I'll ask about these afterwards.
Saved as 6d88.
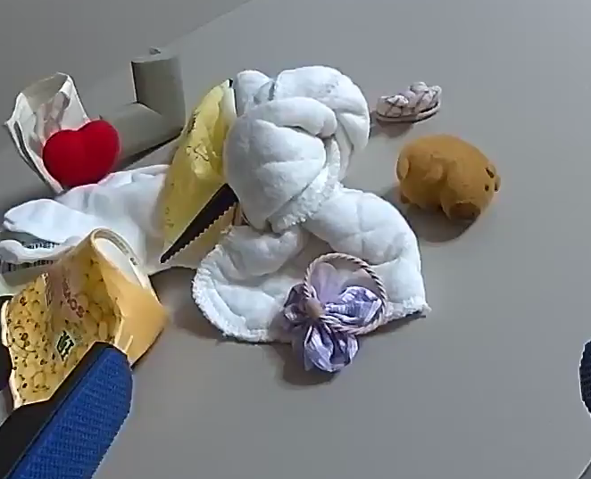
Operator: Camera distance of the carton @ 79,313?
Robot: 219 mm
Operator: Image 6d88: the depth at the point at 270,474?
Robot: 183 mm
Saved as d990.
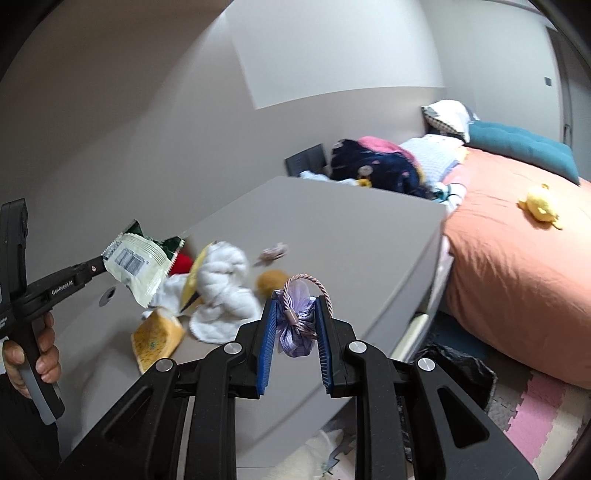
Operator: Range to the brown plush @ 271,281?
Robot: 270 mm
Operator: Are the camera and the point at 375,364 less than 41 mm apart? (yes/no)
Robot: no
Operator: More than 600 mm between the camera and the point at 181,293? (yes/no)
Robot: no
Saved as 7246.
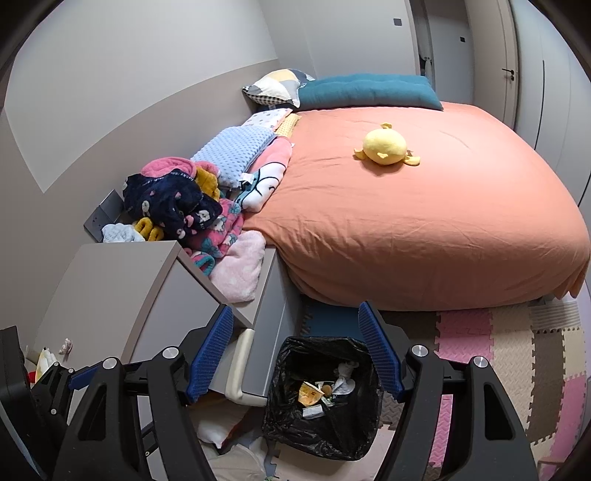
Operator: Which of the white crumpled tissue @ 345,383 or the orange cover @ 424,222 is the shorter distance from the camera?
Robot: the orange cover
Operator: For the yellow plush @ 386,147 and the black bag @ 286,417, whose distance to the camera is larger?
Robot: the yellow plush
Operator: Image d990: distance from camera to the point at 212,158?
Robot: 530 mm
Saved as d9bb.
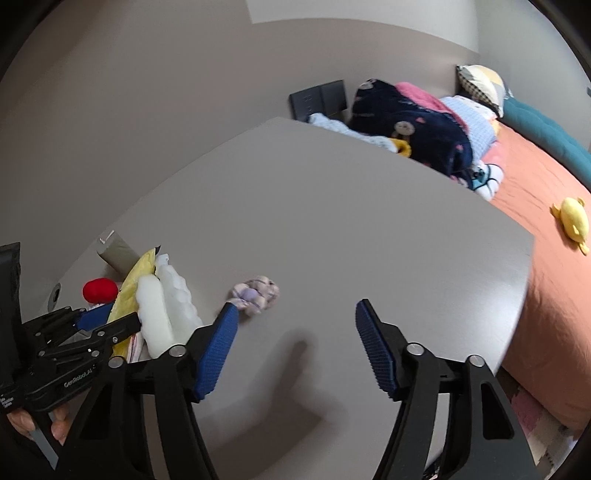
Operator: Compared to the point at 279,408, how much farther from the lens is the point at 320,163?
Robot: 156 mm
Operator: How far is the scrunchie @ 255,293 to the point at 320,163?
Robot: 196 mm
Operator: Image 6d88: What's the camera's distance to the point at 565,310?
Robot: 193 mm
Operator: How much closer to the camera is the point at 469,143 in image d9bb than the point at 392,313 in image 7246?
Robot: 554 mm
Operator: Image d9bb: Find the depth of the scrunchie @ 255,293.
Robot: 169 mm
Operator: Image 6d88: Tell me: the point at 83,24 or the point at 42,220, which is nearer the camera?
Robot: the point at 42,220
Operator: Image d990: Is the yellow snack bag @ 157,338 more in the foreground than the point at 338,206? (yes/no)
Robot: yes
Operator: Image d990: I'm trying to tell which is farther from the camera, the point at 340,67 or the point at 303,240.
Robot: the point at 340,67
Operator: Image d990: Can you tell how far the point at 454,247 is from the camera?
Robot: 640 mm
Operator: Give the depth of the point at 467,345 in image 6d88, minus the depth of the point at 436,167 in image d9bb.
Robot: -162 mm
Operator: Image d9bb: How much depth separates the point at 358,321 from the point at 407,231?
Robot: 78 mm
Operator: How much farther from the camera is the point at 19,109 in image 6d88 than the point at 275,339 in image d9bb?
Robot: 158 mm
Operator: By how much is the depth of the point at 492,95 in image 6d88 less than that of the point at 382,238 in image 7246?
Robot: 327 mm
